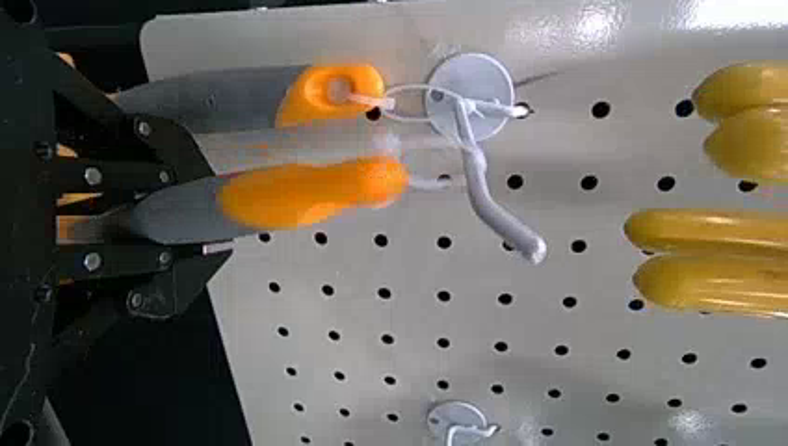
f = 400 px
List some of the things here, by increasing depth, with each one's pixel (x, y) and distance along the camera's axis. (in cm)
yellow handled tool: [751, 144], 6.0 cm
yellow handled tool: [727, 91], 6.7 cm
yellow handled tool: [753, 287], 7.7 cm
yellow handled tool: [666, 229], 9.2 cm
yellow handled tool: [324, 91], 14.9 cm
white zip tie: [385, 103], 15.1 cm
white zip tie: [482, 108], 15.3 cm
white zip tie: [419, 183], 17.3 cm
white pegboard: [344, 331], 21.3 cm

